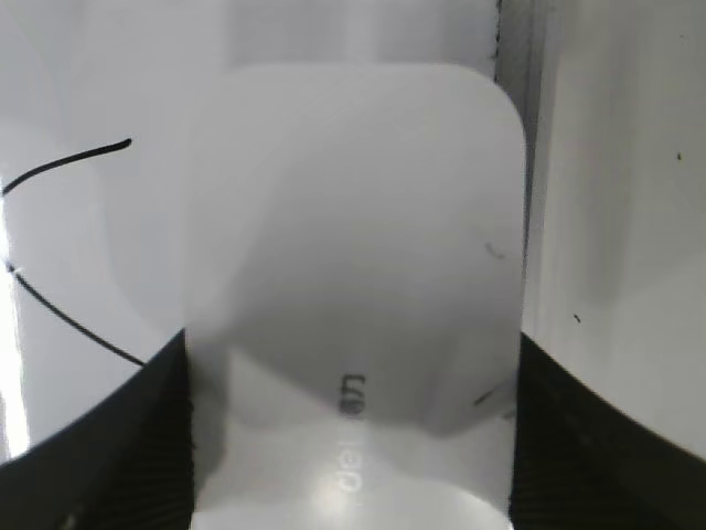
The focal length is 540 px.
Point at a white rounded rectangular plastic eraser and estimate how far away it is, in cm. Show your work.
Location: (356, 198)
Endpoints: (188, 297), (521, 297)
Apparent span = 521 - 188 = 333 px
Actual span: about 6.0 cm
Distance from the camera = focal length * actual span / apparent span = 540 * 6.0 / 333 = 9.7 cm
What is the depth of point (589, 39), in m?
0.183
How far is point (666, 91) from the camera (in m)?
0.187
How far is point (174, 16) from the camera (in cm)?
17.7
